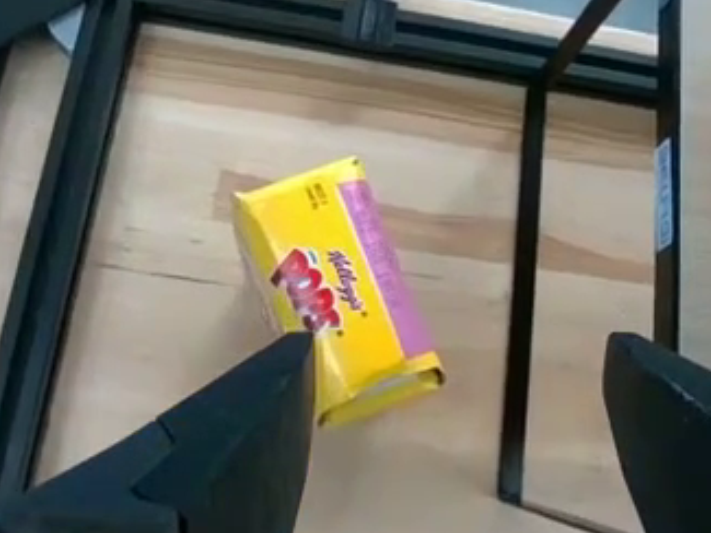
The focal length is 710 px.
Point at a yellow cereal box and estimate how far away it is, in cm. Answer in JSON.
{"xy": [316, 247], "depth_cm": 20.7}
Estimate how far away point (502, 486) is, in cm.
32.2
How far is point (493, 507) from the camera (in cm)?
31.9
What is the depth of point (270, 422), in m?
0.08
